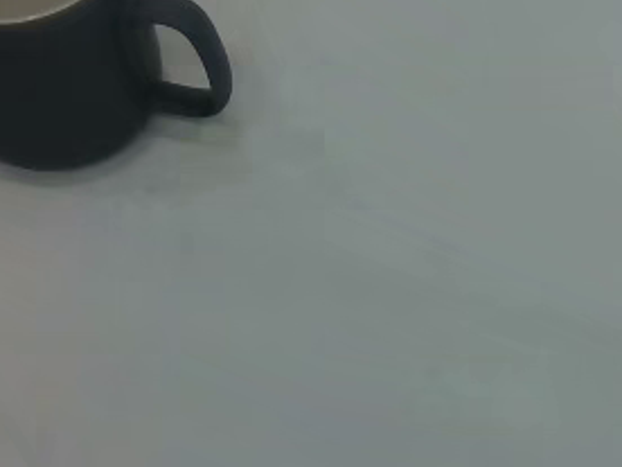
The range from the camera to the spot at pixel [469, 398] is 529 mm.
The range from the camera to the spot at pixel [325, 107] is 622 mm.
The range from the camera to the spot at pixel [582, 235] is 570 mm.
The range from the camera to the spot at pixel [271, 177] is 601 mm.
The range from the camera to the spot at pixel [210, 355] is 550 mm.
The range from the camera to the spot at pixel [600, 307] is 548 mm.
